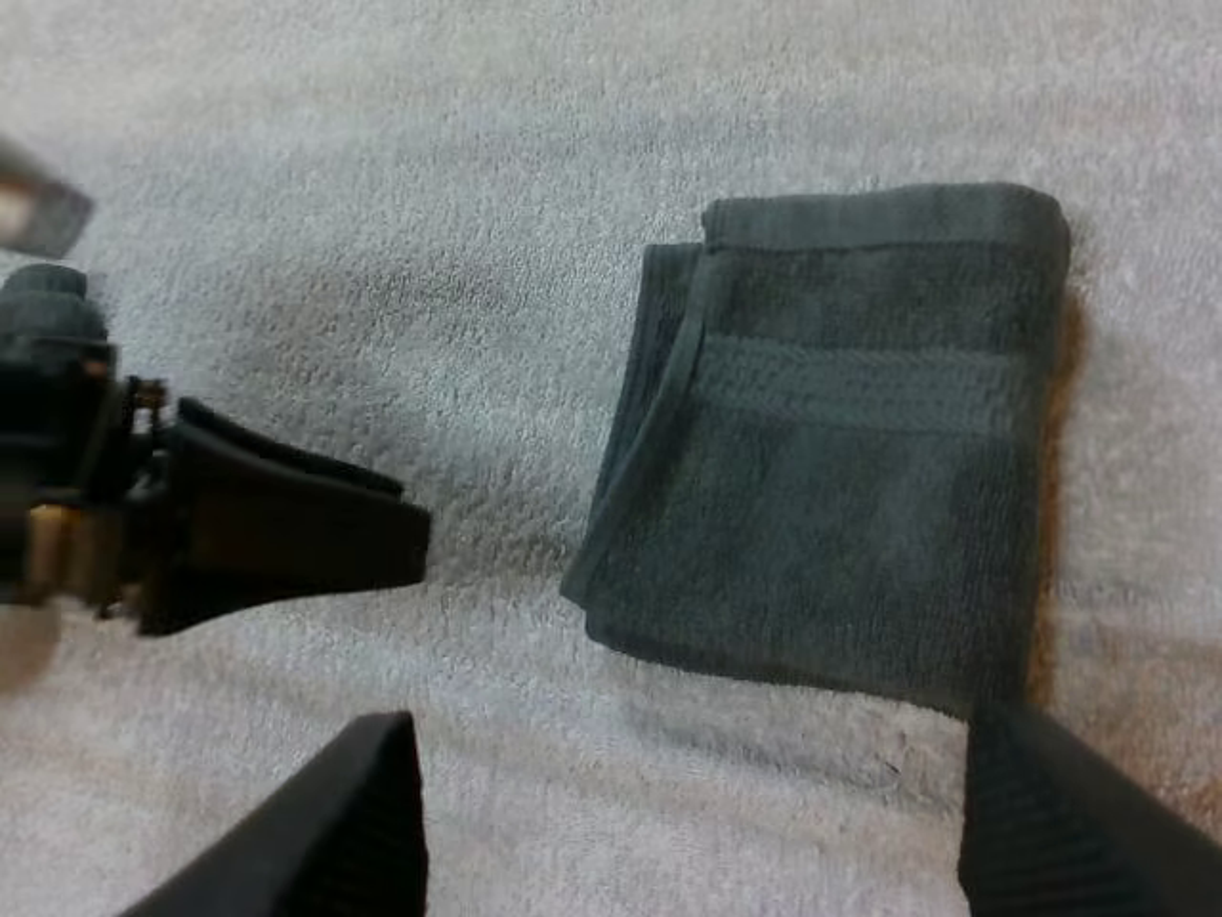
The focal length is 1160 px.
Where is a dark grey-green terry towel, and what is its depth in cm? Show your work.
Pixel: (812, 516)
Edges: (785, 681), (866, 195)
Size in pixels = √((866 − 785)² + (681 − 195)²) = 493 px
Actual size ≈ 15.5 cm
Distance = focal length × actual size ÷ size in pixels = 1160 × 15.5 ÷ 493 = 36.5 cm
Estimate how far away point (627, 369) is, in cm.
40.5
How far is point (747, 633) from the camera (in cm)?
35.4
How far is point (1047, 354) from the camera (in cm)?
34.5
